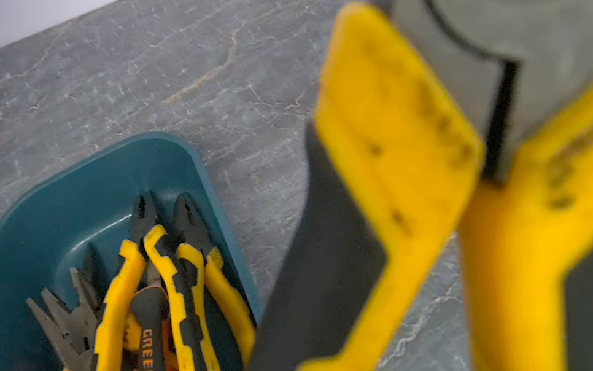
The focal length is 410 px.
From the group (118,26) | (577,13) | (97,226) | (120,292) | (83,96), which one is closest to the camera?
(577,13)

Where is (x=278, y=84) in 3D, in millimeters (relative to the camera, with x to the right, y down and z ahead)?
(-19, -88, 387)

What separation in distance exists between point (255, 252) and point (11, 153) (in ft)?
0.960

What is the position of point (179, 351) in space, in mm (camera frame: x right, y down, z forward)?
(-60, 80, 206)

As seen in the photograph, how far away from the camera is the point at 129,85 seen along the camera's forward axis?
421 millimetres

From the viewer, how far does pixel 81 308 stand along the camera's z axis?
25.9 cm

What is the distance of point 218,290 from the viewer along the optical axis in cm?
27.7

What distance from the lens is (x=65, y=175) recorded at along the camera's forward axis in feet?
0.939

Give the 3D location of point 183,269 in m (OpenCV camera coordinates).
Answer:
(-0.074, 0.051, 0.261)

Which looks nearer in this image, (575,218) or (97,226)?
(575,218)

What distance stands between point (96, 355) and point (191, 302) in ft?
0.188

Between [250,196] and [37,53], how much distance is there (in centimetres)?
35.4

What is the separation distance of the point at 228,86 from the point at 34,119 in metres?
0.218

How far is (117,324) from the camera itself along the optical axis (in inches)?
9.25

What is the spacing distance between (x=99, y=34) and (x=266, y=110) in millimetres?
253

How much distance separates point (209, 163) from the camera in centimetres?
35.5

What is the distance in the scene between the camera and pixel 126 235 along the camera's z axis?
0.325m

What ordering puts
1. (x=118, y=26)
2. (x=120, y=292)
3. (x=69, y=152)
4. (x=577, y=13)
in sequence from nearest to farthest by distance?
1. (x=577, y=13)
2. (x=120, y=292)
3. (x=69, y=152)
4. (x=118, y=26)

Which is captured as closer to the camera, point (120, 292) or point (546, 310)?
point (546, 310)

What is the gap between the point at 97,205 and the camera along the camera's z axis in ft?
1.033

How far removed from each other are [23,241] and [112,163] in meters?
0.084

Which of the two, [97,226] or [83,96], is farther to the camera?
[83,96]

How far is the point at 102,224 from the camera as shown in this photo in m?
0.327
